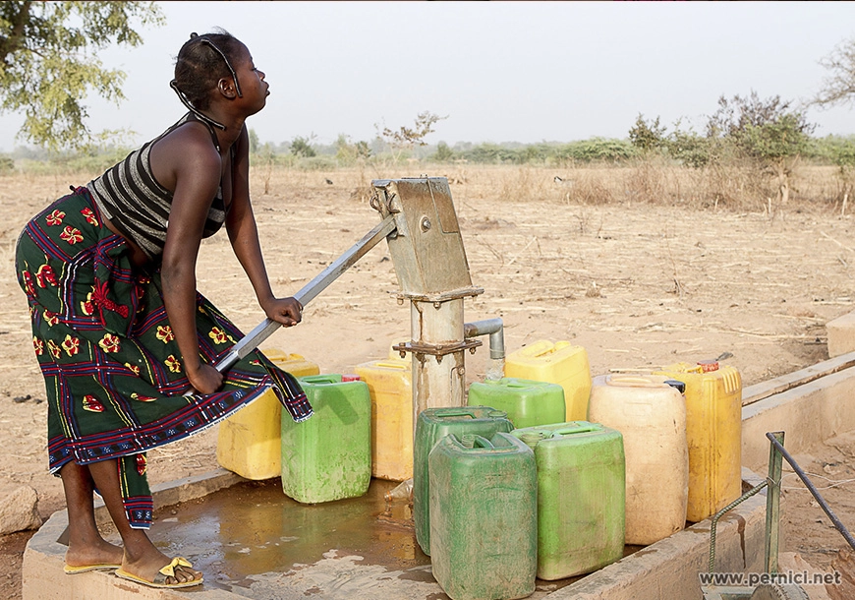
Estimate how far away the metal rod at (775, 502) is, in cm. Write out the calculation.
Edge pixels: (775, 432), (772, 573)
Actual size ≈ 35.4 cm
Size in pixels = √((775 - 772)² + (573 - 432)²) = 141 px
Focal length ≈ 880 px
Depth = focal length · actual size / size in pixels = 880 · 35.4 / 141 = 220.9 cm
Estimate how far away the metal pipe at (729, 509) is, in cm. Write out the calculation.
Edge pixels: (768, 478), (708, 572)
Actual size ≈ 29.5 cm
Size in pixels = √((768 - 708)² + (572 - 478)²) = 112 px
Depth = focal length · actual size / size in pixels = 880 · 29.5 / 112 = 231.8 cm
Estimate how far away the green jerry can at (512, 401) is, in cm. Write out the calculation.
Edge pixels: (467, 399), (565, 408)
Actual size ≈ 34.0 cm
Size in pixels = √((565 - 467)² + (408 - 399)²) = 98 px
Depth = focal length · actual size / size in pixels = 880 · 34.0 / 98 = 305.3 cm
